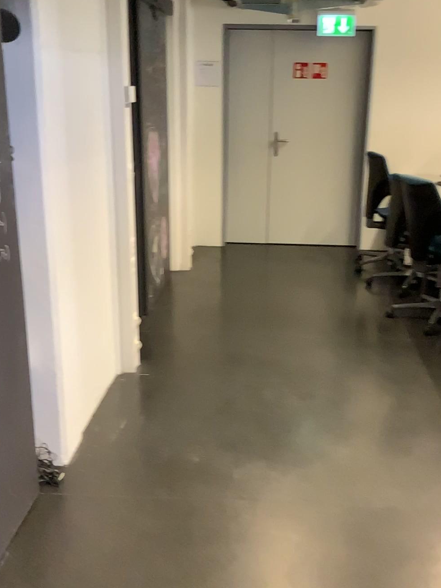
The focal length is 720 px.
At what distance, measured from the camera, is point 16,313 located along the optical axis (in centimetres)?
249

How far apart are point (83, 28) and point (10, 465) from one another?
1.83 metres

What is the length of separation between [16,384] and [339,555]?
1.26 metres

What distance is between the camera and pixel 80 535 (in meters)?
2.56

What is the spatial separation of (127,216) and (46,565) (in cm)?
200

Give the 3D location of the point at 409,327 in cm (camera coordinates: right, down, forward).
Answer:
(124, 22, 465)

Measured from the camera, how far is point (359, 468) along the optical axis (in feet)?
9.84

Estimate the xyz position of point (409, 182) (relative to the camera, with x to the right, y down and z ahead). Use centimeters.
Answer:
(124, -73, 466)

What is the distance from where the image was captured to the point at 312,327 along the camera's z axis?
4655mm

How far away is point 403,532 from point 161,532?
0.88 m

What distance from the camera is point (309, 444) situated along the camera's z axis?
10.5ft

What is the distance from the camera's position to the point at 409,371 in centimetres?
398

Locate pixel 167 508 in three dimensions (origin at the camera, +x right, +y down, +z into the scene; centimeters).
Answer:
(-20, 82, 272)

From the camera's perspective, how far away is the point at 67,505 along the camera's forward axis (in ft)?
9.00

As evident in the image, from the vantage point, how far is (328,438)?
3251 mm

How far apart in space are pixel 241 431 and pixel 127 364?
0.92 metres

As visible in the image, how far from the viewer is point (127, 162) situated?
383 centimetres
